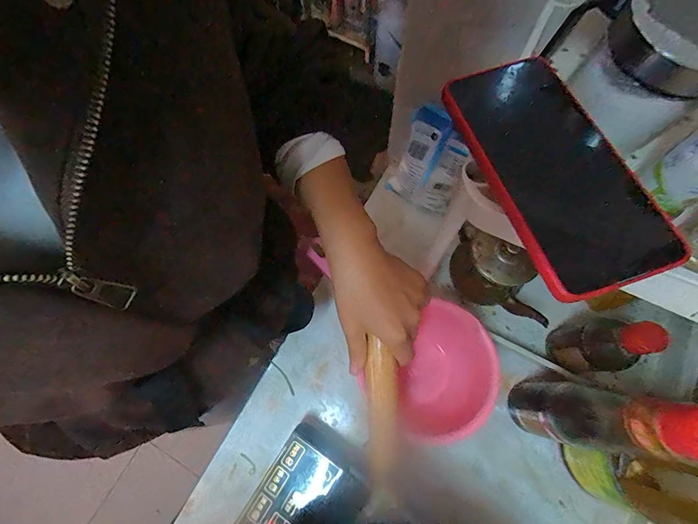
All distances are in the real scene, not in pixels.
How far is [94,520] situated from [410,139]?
1404 mm

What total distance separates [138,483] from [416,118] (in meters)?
1.31

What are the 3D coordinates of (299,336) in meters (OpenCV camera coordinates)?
(-0.070, 0.105, 0.477)

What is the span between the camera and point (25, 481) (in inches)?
41.16

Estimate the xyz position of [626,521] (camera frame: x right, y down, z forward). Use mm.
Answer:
(316, 296, 387)

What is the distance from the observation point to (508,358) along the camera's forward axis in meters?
0.48

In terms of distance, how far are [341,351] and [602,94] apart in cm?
38.7

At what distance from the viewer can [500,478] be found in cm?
41.2

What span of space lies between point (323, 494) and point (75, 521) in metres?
1.16

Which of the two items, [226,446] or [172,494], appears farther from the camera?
[172,494]

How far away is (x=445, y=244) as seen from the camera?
535mm

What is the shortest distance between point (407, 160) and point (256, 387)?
377 mm

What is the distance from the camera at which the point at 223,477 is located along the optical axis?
43.1 cm

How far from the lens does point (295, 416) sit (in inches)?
17.74

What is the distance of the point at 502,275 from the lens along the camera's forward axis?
1.286 feet

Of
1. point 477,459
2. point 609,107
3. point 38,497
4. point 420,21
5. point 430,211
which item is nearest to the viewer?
point 609,107

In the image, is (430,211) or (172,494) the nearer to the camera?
(430,211)

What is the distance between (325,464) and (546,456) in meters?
0.27

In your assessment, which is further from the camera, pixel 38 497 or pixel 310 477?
pixel 38 497

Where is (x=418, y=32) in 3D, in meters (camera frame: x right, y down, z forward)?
(0.078, -0.254, 0.376)

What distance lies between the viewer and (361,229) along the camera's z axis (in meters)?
0.28

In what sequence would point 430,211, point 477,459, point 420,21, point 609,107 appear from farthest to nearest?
point 430,211
point 477,459
point 420,21
point 609,107

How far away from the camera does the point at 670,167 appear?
0.21 meters
